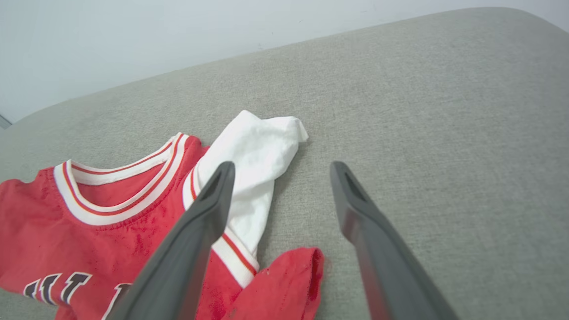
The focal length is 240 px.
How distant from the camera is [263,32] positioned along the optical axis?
562 mm

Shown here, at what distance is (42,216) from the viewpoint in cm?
22.2

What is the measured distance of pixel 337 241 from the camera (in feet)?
0.578

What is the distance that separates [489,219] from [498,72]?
181 millimetres

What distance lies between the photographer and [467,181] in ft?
0.597

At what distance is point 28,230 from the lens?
21.1 centimetres

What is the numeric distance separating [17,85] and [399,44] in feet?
3.463

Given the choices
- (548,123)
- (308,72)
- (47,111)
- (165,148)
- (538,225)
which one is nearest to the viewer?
(538,225)

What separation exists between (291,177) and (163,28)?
1.839ft

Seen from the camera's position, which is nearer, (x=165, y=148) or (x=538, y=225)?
(x=538, y=225)

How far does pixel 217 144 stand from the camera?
0.193m

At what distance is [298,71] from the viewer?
12.94 inches

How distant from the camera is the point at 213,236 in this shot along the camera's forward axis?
0.084 metres

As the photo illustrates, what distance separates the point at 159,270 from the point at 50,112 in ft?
2.160

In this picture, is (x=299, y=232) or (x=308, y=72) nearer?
(x=299, y=232)

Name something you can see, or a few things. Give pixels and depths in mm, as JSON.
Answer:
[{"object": "garment", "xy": [113, 232], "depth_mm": 213}]

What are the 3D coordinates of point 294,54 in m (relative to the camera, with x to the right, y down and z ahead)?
(0.016, -0.166, 0.376)

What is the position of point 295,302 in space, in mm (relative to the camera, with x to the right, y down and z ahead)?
(6, 81, 137)
